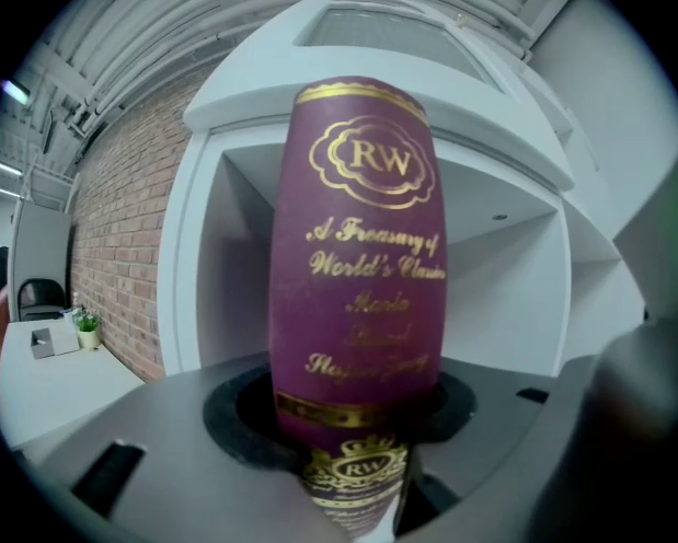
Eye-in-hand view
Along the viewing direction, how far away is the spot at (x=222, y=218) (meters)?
0.080 m.
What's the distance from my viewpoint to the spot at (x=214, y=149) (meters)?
0.066 m.
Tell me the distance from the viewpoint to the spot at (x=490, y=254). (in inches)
6.3 in.
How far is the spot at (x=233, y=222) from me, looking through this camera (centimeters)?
9.1 cm.
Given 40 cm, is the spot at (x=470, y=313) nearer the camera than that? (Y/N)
Y.
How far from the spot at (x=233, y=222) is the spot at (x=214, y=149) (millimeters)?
45 mm.
